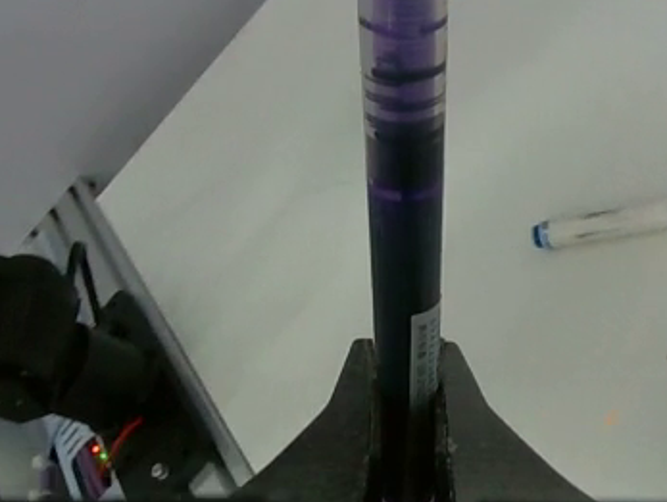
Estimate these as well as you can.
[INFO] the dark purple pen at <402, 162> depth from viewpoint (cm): 8.8
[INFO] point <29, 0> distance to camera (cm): 69.8
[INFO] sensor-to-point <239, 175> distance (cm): 62.1
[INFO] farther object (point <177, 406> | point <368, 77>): point <177, 406>
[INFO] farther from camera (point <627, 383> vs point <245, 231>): point <245, 231>
